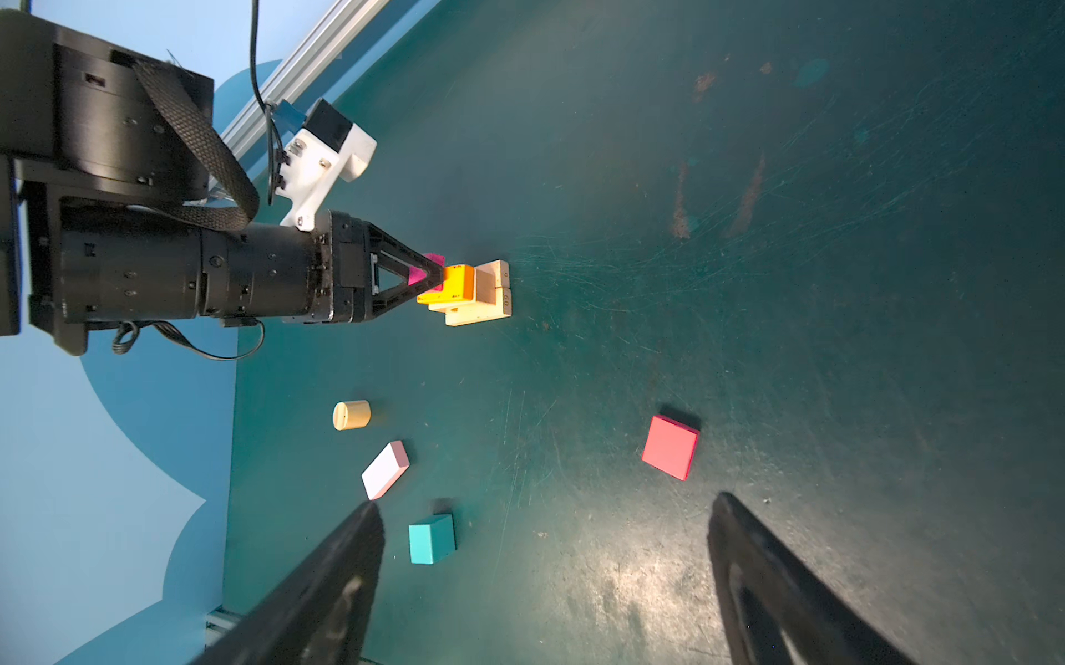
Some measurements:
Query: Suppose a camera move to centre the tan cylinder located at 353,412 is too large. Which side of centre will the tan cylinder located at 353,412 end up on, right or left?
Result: right
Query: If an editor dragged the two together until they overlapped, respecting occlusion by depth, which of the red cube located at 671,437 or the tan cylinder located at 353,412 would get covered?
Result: the tan cylinder
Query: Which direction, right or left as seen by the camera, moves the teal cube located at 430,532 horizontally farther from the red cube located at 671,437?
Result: left
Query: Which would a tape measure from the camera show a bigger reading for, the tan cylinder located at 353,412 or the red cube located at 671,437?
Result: the tan cylinder
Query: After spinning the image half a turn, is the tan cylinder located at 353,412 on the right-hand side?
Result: yes
